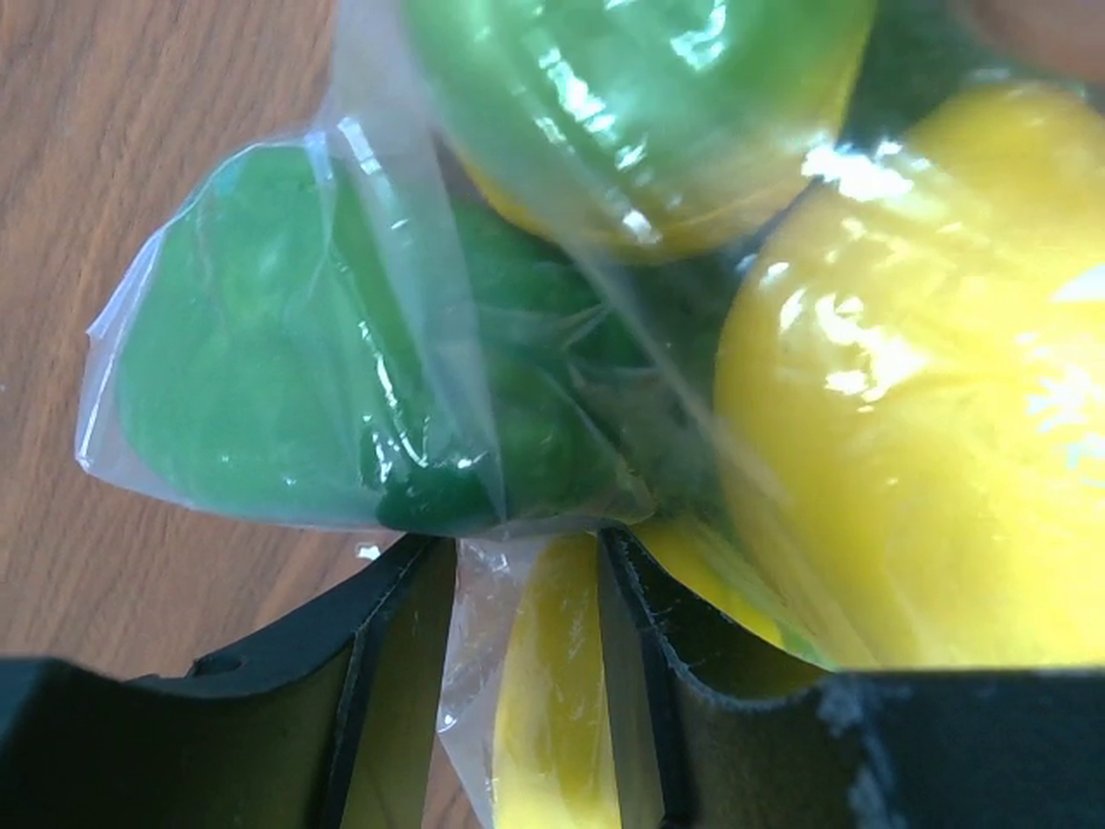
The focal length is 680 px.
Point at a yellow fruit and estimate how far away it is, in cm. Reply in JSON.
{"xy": [910, 389], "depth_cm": 9.5}
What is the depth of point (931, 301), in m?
0.096
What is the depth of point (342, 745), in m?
0.069
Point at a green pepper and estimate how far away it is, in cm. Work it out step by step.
Location: (282, 398)
Endpoints: (132, 324), (639, 357)
Apparent size = √((639 − 132)² + (357 − 324)²) = 508 px
Physical size ≈ 9.3 cm
Distance from the camera = focal length × physical size / apparent size = 680 × 9.3 / 508 = 12.4 cm
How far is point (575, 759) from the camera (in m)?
0.137
